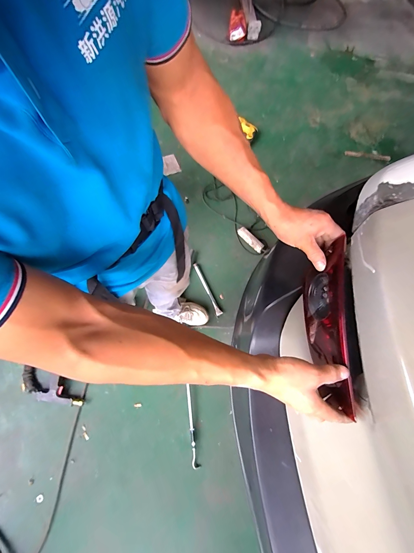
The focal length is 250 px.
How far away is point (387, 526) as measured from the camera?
1.138ft

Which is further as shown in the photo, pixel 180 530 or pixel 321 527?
pixel 180 530

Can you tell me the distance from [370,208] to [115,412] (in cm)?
124.1

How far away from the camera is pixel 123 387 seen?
1172 mm

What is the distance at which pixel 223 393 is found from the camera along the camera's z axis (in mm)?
1173

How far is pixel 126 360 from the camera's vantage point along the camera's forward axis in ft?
0.81

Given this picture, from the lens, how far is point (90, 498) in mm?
1036

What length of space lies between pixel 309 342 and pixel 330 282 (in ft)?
0.38

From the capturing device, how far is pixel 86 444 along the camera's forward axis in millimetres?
1085

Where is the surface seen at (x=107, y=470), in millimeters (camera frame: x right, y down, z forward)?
(-430, 834, 1066)

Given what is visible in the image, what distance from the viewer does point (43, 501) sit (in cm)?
102.6

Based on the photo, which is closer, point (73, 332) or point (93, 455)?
point (73, 332)

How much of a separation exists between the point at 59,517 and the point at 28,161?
1428mm

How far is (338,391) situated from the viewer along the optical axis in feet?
1.26

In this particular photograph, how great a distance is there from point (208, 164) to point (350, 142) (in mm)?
2226

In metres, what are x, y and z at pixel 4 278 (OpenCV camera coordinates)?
(-0.149, 0.001, 0.181)

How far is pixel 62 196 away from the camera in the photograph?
22.3cm

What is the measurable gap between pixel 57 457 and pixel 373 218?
1430mm

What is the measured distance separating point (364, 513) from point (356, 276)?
1.189ft

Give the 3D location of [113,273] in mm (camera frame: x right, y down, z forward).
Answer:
(-161, -5, 425)

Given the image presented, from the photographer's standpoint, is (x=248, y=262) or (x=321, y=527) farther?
(x=248, y=262)

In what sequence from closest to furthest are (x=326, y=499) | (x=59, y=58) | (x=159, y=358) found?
1. (x=59, y=58)
2. (x=159, y=358)
3. (x=326, y=499)

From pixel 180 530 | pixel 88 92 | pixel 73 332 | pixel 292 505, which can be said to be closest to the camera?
pixel 88 92
